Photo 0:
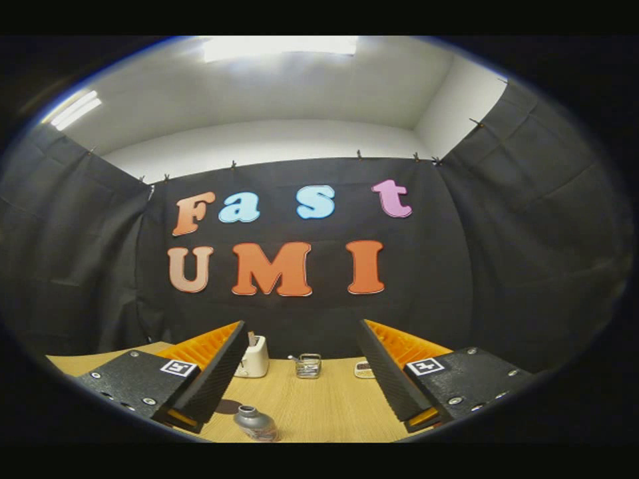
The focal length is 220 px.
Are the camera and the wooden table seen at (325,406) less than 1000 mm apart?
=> yes
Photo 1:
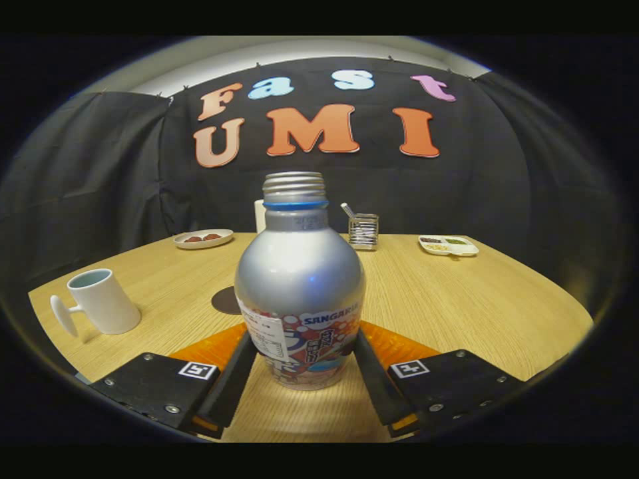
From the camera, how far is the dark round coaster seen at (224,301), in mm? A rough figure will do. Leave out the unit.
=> 303
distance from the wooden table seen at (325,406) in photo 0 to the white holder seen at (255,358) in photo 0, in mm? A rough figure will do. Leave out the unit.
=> 342
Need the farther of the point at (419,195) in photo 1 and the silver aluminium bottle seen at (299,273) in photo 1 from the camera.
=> point at (419,195) in photo 1
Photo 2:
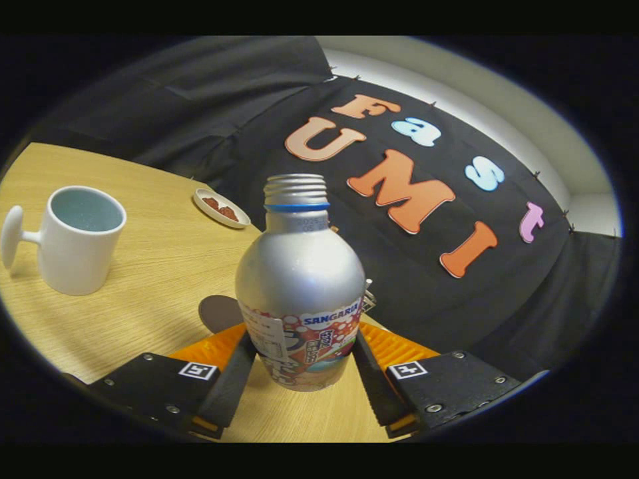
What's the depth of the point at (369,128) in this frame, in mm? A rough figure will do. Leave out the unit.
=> 892
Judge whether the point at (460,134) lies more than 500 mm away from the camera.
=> yes
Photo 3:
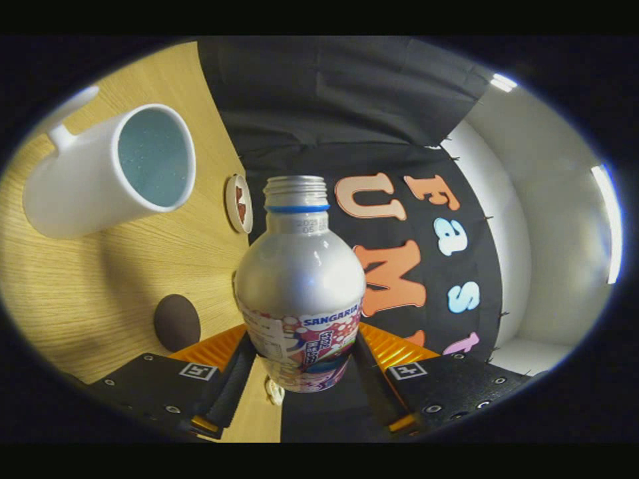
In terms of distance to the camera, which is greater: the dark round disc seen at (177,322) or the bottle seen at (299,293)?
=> dark round disc
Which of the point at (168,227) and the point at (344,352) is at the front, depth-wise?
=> point at (344,352)
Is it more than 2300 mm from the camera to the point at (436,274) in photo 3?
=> no
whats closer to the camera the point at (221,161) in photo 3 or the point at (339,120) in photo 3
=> point at (221,161) in photo 3
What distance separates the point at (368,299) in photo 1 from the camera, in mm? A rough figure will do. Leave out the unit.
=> 316
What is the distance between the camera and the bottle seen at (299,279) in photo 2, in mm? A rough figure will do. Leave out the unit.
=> 86
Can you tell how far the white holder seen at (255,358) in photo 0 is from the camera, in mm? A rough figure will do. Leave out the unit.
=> 669
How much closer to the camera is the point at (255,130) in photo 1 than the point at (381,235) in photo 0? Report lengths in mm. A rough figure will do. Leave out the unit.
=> 216
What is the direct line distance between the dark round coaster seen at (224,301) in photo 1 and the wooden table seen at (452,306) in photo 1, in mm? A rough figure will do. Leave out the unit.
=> 352
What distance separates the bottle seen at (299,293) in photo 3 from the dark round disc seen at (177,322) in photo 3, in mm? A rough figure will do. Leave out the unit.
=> 246
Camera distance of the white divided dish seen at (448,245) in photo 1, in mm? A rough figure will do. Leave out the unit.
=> 553
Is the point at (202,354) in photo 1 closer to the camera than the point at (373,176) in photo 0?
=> yes
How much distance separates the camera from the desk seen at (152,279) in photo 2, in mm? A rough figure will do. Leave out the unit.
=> 208
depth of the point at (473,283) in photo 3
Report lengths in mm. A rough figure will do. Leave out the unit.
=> 954
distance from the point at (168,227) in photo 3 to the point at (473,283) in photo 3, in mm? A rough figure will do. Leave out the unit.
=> 1301
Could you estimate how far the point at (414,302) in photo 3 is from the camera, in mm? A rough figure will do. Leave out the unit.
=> 910
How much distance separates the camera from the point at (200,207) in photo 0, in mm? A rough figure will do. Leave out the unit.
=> 1160
